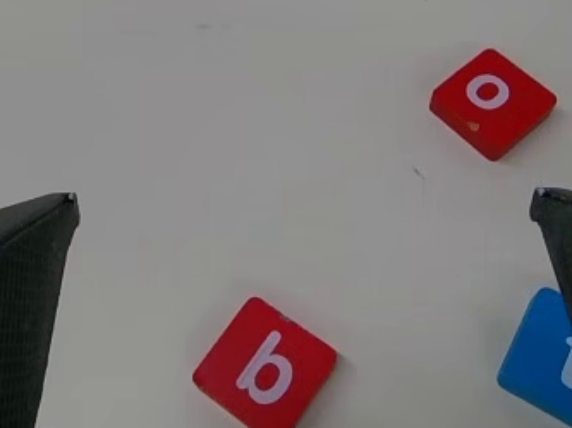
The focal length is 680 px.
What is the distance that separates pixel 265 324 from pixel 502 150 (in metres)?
0.10

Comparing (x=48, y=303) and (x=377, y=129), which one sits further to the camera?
(x=377, y=129)

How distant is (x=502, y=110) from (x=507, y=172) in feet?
0.07

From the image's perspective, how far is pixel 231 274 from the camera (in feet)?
0.68

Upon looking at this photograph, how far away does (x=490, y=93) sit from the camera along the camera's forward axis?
228 mm

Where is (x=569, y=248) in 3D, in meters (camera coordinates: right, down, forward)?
(0.040, 0.005, 0.099)

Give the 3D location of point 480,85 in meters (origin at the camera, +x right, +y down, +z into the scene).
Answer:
(0.065, -0.044, 0.230)

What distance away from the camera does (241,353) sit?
7.60 inches

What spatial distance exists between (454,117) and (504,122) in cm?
1.6

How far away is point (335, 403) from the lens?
0.19 meters

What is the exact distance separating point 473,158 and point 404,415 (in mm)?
85

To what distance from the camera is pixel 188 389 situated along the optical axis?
19.3 centimetres

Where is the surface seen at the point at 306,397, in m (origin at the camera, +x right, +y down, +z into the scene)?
(0.005, 0.049, 0.189)

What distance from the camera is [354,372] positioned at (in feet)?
0.64

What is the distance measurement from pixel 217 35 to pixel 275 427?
14.3 cm

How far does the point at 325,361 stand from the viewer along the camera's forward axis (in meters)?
0.19

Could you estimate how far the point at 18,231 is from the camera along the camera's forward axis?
0.262ft

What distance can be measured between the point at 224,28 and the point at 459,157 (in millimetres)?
100

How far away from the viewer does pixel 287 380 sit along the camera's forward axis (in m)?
0.19
